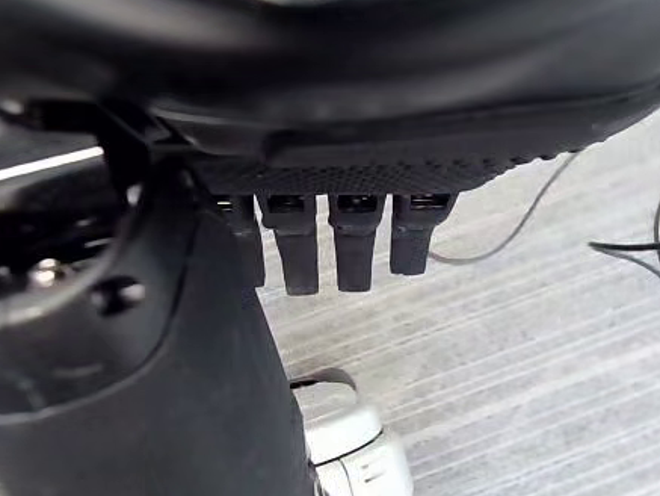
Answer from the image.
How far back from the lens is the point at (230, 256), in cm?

Approximately 7.6 cm

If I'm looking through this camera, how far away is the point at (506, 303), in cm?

Approximately 64.4 cm

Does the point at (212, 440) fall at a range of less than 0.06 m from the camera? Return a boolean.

False

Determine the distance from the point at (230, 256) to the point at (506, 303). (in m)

Approximately 0.632 m

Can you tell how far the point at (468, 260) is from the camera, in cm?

Approximately 65.3 cm

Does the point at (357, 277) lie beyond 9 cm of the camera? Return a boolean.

True

